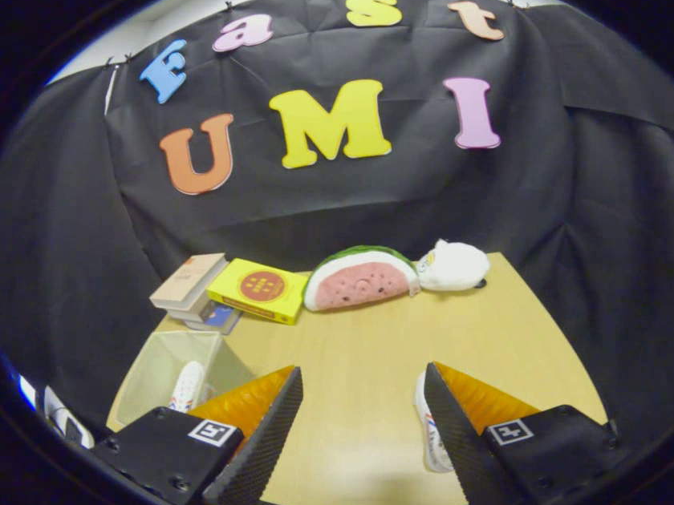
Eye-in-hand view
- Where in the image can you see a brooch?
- I can't answer that: there isn't a brooch in the photo.
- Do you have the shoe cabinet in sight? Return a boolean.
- False
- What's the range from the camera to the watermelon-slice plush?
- The watermelon-slice plush sits about 0.633 meters away.
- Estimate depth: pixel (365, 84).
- Maybe 0.638 meters.
